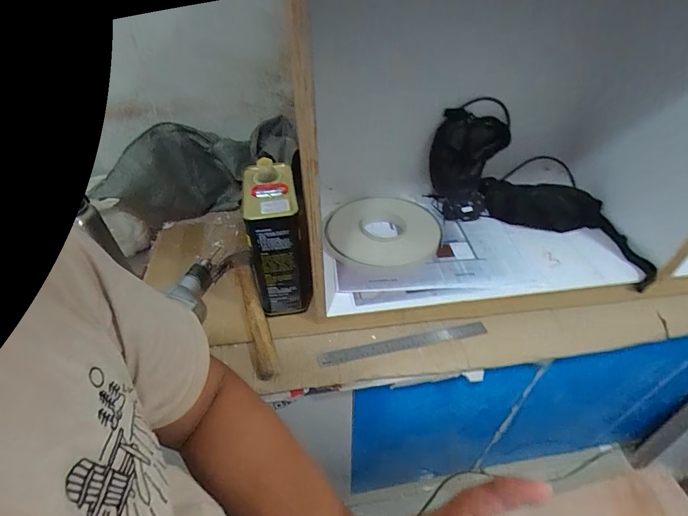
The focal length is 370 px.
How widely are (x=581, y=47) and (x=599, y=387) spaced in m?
0.932

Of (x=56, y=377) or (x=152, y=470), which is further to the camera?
(x=152, y=470)

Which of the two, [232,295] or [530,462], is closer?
[232,295]

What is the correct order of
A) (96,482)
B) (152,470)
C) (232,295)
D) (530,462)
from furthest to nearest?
(530,462) → (232,295) → (152,470) → (96,482)

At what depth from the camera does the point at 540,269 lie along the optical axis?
0.804m

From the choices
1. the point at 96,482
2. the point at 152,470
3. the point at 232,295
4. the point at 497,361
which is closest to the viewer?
the point at 96,482

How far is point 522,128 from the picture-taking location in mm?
921

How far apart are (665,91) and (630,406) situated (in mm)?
925

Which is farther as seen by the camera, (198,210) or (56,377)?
(198,210)

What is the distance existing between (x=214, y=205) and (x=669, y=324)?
1.074 meters

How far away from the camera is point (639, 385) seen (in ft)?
3.435

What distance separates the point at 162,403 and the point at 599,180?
1150mm

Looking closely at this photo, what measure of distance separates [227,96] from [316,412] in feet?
2.487

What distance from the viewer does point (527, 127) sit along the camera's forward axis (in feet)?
2.991

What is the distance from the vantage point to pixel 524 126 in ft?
2.996

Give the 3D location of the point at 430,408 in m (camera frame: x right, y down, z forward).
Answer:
(0.194, 0.339, 0.833)

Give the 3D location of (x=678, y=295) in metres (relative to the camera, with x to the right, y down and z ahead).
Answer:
(0.704, 0.078, 0.779)

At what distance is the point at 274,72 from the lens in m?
0.847

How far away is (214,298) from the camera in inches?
30.59

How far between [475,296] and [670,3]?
0.531 m

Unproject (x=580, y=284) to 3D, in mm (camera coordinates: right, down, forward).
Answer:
(496, 56, 776)

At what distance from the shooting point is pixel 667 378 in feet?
3.299

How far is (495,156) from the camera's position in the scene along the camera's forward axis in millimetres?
1006
